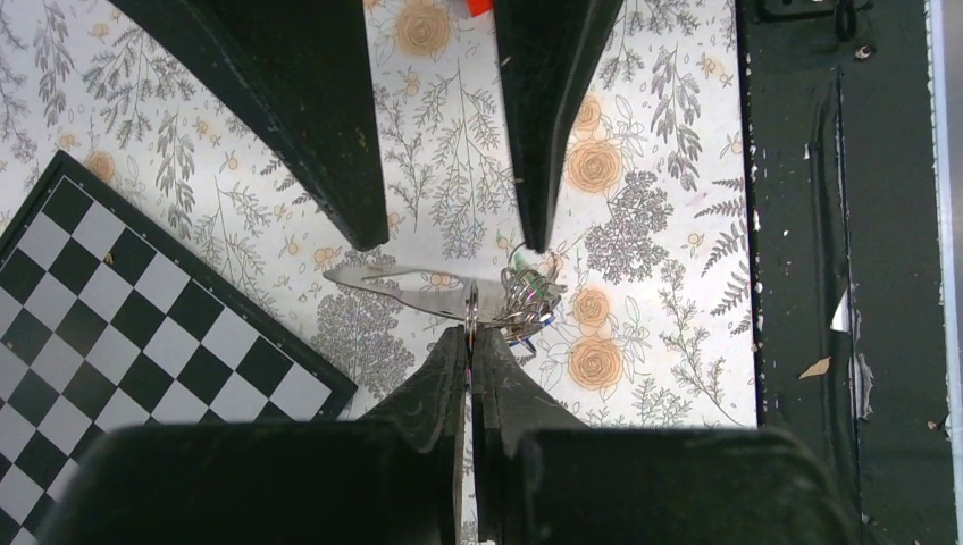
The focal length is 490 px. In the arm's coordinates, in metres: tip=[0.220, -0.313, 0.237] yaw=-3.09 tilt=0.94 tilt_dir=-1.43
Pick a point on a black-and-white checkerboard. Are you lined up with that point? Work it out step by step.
Black-and-white checkerboard: pixel (139, 345)
Spot straight below the gripper: (517, 321)
Gap right in the picture ≈ -0.299 m
Gap up in the picture ≈ -0.021 m
Picture right, in the arm's axes = (cos(yaw), sin(yaw)) = (cos(-3.09), sin(-3.09)) = (-0.999, -0.052)
Picture up, in the arm's axes = (-sin(yaw), cos(yaw)) = (0.052, -0.999)
Move = gap right × picture right + gap up × picture up = -0.299 × (-0.999, -0.052) + (-0.021) × (0.052, -0.999) = (0.298, 0.037) m
Goal = tip + move = (0.220, -0.313) + (0.298, 0.037) = (0.518, -0.276) m
Distance to move = √(0.298² + 0.037²) = 0.300 m
Lined up (within 0.02 m)? 0.300 ≥ 0.02, so no
